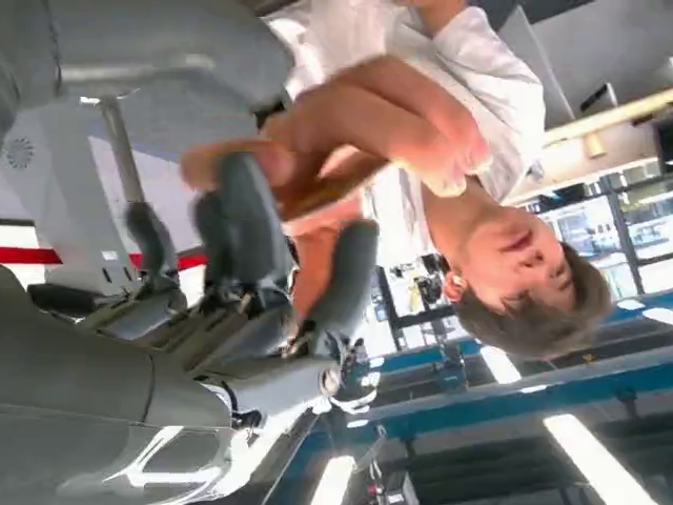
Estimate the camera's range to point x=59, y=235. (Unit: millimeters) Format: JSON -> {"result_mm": 1235}
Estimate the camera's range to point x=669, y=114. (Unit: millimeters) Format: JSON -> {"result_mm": 2559}
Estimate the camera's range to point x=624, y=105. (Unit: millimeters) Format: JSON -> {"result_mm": 2316}
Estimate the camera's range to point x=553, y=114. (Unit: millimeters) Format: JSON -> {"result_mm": 2400}
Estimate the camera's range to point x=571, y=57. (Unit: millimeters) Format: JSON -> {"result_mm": 2443}
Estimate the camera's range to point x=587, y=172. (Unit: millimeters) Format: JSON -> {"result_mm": 2669}
